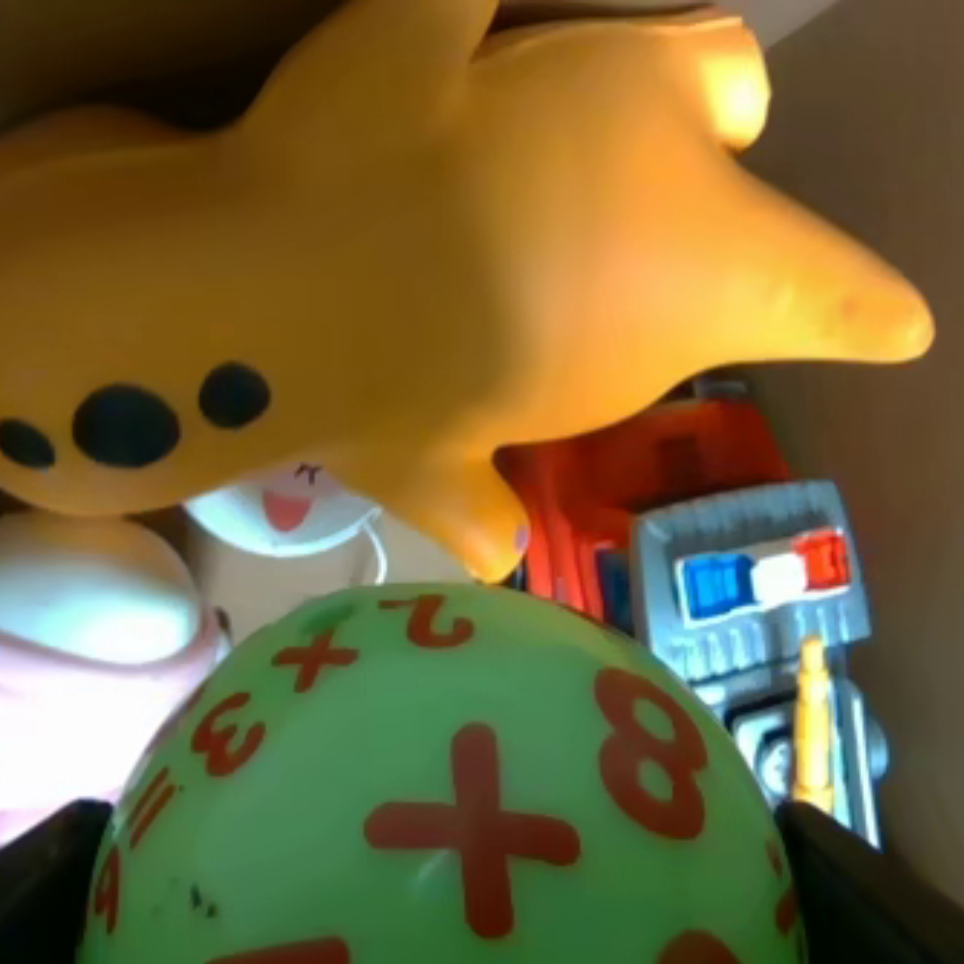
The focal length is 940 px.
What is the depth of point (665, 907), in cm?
6.7
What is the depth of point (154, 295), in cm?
12.6
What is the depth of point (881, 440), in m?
0.16
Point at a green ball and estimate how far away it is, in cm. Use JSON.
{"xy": [440, 841], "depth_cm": 6.6}
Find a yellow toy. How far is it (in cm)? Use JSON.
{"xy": [382, 284], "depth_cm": 13.1}
